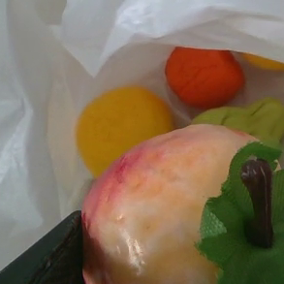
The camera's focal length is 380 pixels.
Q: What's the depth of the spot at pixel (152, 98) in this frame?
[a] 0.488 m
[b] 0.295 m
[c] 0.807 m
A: [b] 0.295 m
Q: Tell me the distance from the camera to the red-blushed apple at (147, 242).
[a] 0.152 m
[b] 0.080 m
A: [b] 0.080 m
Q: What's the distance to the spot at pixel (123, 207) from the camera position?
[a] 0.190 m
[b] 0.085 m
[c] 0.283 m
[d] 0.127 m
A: [b] 0.085 m
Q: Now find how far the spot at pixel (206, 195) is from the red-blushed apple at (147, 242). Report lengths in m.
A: 0.015 m
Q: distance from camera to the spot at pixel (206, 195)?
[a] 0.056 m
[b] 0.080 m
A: [b] 0.080 m
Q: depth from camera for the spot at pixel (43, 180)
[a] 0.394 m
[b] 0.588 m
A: [a] 0.394 m
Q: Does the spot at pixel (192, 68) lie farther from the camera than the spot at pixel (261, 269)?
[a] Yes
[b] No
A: [a] Yes
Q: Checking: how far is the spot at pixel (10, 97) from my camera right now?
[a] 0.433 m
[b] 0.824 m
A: [a] 0.433 m
